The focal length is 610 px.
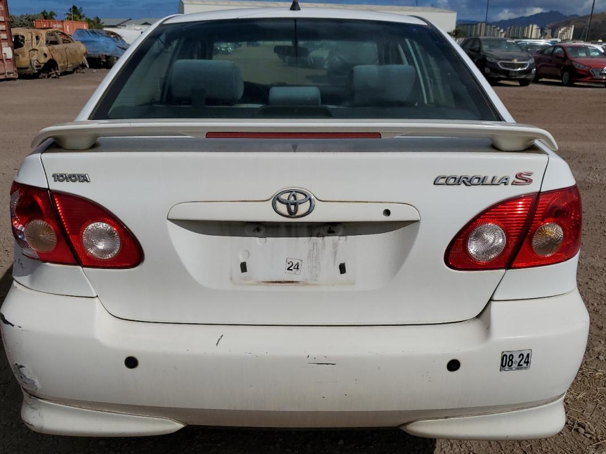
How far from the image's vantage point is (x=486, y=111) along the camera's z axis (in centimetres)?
256

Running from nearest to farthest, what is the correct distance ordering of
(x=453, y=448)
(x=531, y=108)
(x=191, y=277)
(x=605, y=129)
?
(x=191, y=277), (x=453, y=448), (x=605, y=129), (x=531, y=108)

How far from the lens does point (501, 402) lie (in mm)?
1917

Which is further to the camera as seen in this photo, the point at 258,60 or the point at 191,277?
the point at 258,60

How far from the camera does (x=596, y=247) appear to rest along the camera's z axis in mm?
4860

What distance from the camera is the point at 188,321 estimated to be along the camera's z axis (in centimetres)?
187

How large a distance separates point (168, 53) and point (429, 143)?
166 cm

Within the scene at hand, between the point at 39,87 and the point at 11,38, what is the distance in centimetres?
343

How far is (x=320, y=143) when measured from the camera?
6.28 feet

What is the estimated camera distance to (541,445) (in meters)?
2.55

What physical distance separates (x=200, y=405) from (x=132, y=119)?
1.05 meters

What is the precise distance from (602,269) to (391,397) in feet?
10.3

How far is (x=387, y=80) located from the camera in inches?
107

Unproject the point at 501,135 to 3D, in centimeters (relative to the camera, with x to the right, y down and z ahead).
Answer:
(60, -28, 186)

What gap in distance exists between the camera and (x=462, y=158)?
6.00ft

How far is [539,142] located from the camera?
216cm

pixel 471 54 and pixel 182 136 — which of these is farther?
pixel 471 54

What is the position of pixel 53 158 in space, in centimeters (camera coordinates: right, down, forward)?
(-76, -21, 185)

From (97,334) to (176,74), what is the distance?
137 cm

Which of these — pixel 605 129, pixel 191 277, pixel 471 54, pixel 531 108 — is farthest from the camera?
pixel 471 54

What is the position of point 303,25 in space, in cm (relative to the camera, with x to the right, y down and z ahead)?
(0, -99, 304)

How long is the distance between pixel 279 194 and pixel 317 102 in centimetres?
101

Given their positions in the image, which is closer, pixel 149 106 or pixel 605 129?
pixel 149 106
